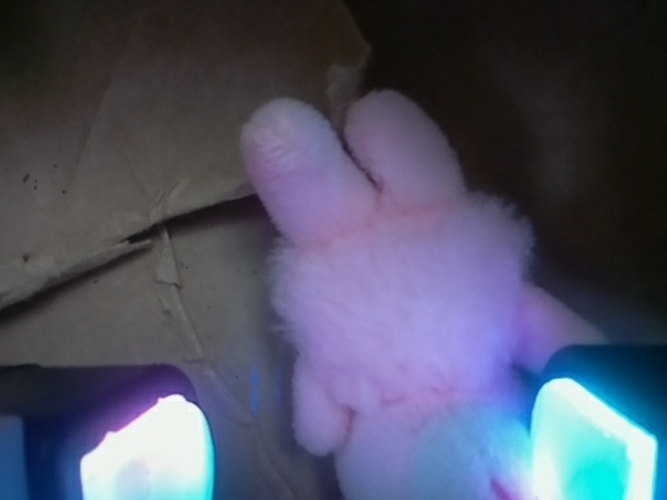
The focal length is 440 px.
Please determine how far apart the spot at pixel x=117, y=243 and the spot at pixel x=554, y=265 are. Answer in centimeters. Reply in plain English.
distance from the spot at pixel x=117, y=243 to the spot at pixel x=554, y=265 is roughly 9.1 cm

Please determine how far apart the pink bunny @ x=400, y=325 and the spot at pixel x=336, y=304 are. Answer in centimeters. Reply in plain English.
distance from the pink bunny @ x=400, y=325 to the spot at pixel x=336, y=304 is roughly 1.0 cm

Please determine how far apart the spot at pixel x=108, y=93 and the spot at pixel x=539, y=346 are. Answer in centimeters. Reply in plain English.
distance from the spot at pixel x=108, y=93 to the spot at pixel x=539, y=346 is roughly 9.9 cm

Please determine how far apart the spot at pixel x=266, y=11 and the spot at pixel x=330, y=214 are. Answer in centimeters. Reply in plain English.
distance from the spot at pixel x=266, y=11 to the spot at pixel x=330, y=214 is roughly 6.0 cm

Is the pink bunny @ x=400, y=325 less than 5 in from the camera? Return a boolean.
true

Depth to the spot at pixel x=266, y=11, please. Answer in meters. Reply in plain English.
The distance from the camera to the spot at pixel x=266, y=11 is 0.097 m.

